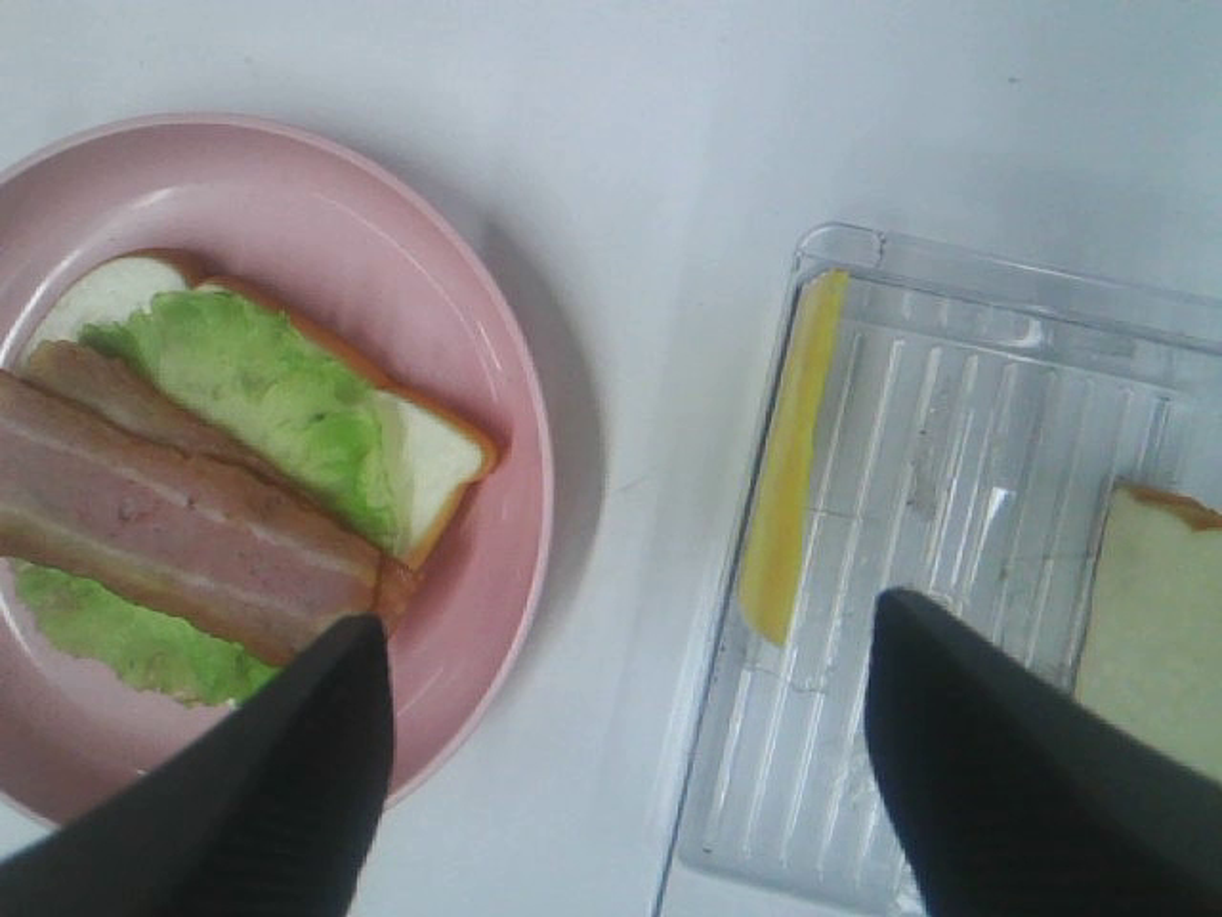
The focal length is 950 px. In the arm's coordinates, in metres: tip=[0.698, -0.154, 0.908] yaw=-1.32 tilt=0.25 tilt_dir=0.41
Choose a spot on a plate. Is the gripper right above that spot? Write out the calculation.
Plate: at (291, 211)
Where the gripper would land: (620, 462)
Error right in the picture ≈ -0.098 m
Error up in the picture ≈ 0.074 m
Picture right, in the arm's axes = (cos(yaw), sin(yaw)) = (cos(-1.32), sin(-1.32)) = (0.248, -0.969)
Picture up, in the arm's axes = (-sin(yaw), cos(yaw)) = (0.969, 0.248)
Move = error right × picture right + error up × picture up = -0.098 × (0.248, -0.969) + 0.074 × (0.969, 0.248) = (0.047, 0.113) m
New position = tip + move = (0.698, -0.154) + (0.047, 0.113) = (0.745, -0.041) m
Length of the move = √(0.047² + 0.113²) = 0.122 m
Lined up (within 0.02 m)? 0.122 ≥ 0.02, so no
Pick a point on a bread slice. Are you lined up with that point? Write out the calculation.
Bread slice: at (440, 453)
Where the gripper would land: (620, 462)
Error right in the picture ≈ -0.050 m
Error up in the picture ≈ 0.006 m
Picture right, in the arm's axes = (cos(yaw), sin(yaw)) = (cos(-1.32), sin(-1.32)) = (0.248, -0.969)
Picture up, in the arm's axes = (-sin(yaw), cos(yaw)) = (0.969, 0.248)
Move = error right × picture right + error up × picture up = -0.050 × (0.248, -0.969) + 0.006 × (0.969, 0.248) = (-0.007, 0.050) m
New position = tip + move = (0.698, -0.154) + (-0.007, 0.050) = (0.691, -0.104) m
Length of the move = √((-0.007)² + 0.050²) = 0.050 m
Lined up (within 0.02 m)? 0.050 ≥ 0.02, so no
